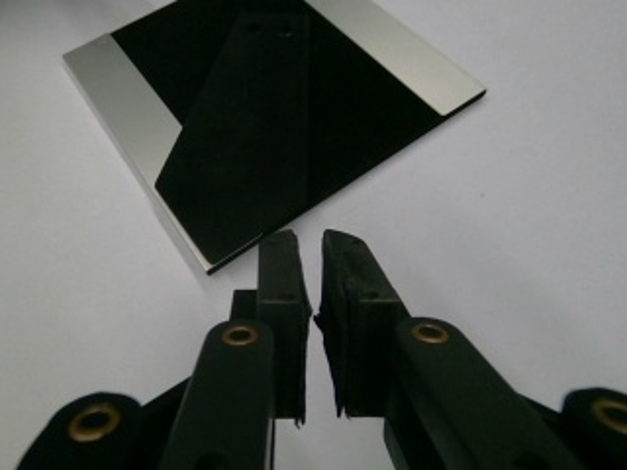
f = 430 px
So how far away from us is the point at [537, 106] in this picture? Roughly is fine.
Somewhere near 21 centimetres.
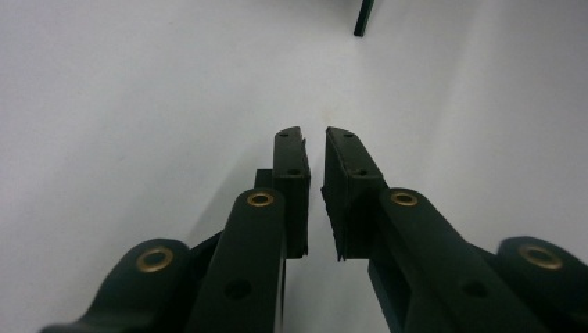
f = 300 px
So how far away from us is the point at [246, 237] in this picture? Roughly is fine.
Somewhere near 6 centimetres.
